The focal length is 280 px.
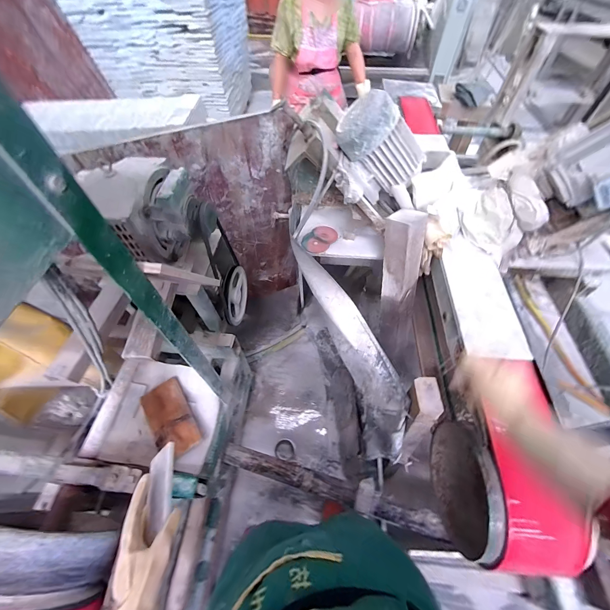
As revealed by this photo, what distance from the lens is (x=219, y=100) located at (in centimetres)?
215.6

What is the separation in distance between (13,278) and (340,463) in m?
1.196

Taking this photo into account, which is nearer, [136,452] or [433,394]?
[433,394]

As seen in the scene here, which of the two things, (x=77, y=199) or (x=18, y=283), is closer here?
(x=18, y=283)

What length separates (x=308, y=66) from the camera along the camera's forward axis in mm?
1293

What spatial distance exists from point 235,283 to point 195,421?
46.7 centimetres

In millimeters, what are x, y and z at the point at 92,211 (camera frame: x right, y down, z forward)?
(-272, -119, 352)

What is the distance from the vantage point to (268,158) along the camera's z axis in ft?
3.177

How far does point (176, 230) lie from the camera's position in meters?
0.686

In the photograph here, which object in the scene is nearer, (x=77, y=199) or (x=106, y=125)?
(x=77, y=199)

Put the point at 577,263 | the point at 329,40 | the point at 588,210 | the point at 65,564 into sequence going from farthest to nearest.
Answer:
the point at 329,40, the point at 577,263, the point at 588,210, the point at 65,564

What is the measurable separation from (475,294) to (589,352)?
1.985 ft

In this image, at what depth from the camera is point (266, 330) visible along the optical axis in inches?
58.77

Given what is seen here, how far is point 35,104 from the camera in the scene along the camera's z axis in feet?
3.686

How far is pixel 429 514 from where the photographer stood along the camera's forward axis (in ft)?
2.548

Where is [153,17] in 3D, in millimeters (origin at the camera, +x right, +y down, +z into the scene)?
(-939, -1784, 1699)

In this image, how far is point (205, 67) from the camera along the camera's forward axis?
197.5 cm

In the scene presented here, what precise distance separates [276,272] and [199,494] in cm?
102.3

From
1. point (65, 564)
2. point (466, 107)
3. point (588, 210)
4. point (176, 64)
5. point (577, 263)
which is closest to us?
point (65, 564)

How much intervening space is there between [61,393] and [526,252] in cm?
186.7

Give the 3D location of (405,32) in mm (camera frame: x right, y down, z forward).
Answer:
(687, -1873, 1890)

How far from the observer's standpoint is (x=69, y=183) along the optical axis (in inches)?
12.40

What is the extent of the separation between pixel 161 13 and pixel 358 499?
272.4 centimetres
